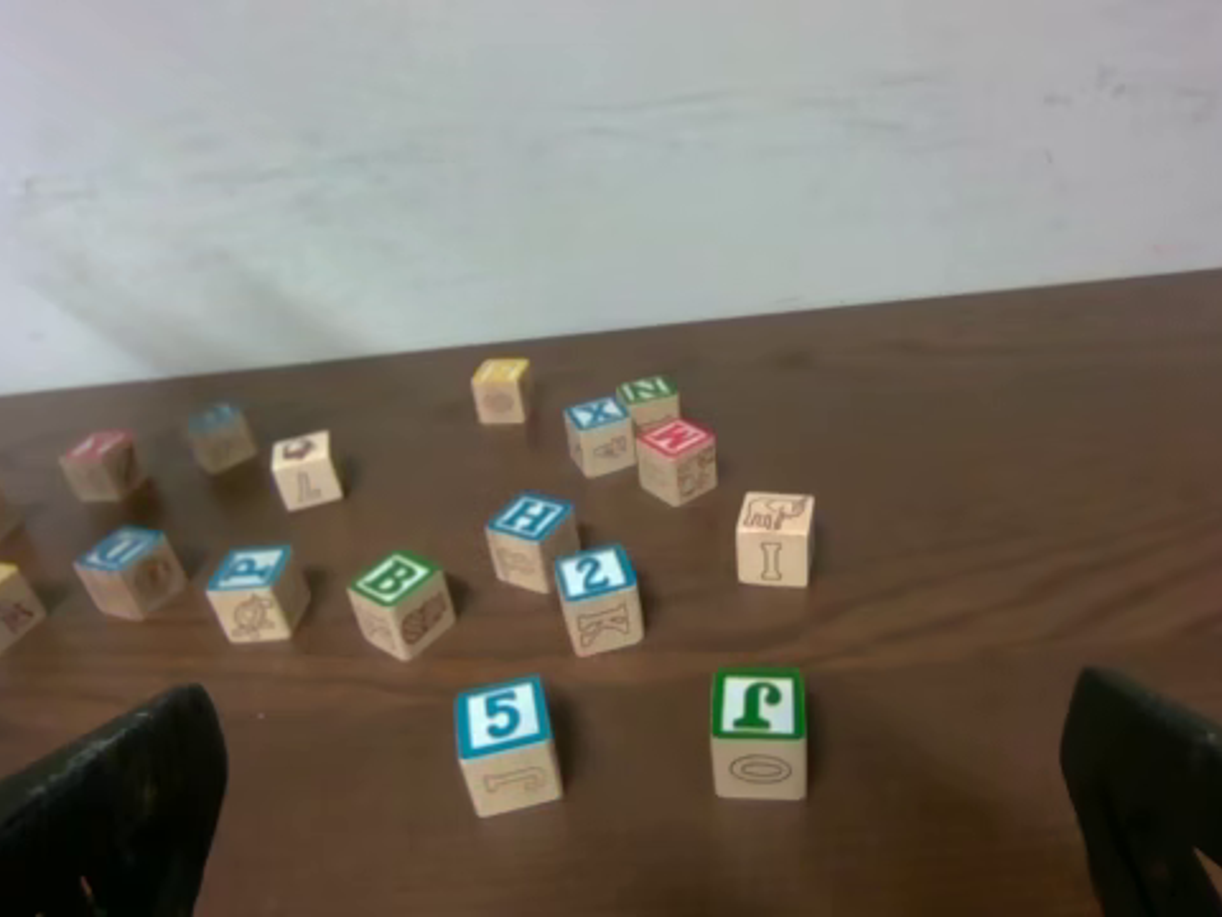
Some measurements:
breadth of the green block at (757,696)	2.9 centimeters
